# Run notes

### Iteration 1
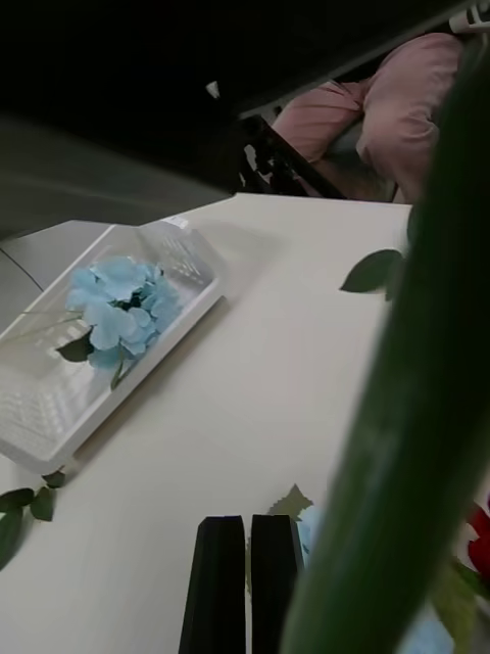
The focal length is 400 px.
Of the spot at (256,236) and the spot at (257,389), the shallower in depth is the spot at (257,389).
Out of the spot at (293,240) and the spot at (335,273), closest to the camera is the spot at (335,273).

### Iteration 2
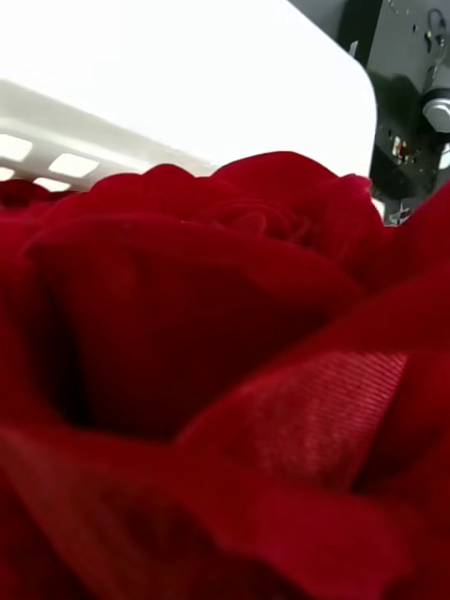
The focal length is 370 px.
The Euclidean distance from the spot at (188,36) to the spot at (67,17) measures 8 centimeters.
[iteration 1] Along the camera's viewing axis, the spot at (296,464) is 36 centimeters out.

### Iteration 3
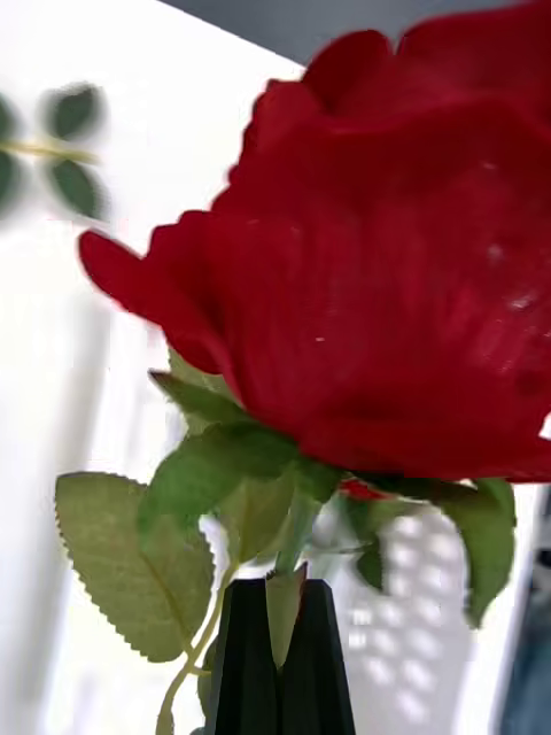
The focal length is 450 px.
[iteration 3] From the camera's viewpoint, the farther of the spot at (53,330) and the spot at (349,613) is the spot at (349,613).
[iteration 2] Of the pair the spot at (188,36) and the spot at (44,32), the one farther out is the spot at (188,36).

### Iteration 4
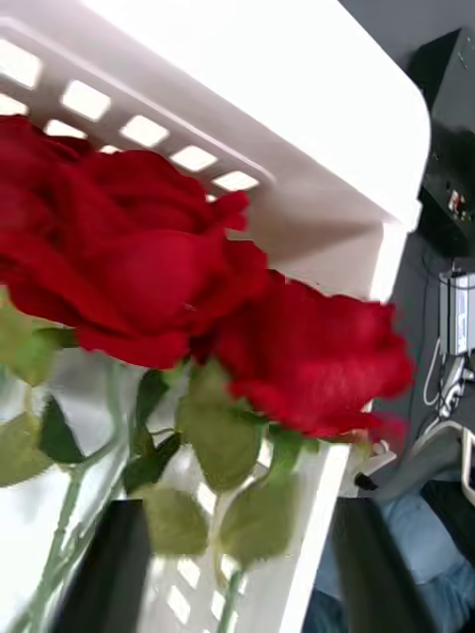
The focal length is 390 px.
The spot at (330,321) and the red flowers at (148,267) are 7 centimeters apart.
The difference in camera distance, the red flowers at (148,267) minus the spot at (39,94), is -3 centimeters.
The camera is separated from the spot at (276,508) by 17 centimeters.
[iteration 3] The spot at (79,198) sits 29 centimeters from the camera.
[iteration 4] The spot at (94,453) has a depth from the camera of 23 centimeters.
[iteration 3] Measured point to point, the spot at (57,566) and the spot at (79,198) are 25 centimeters apart.
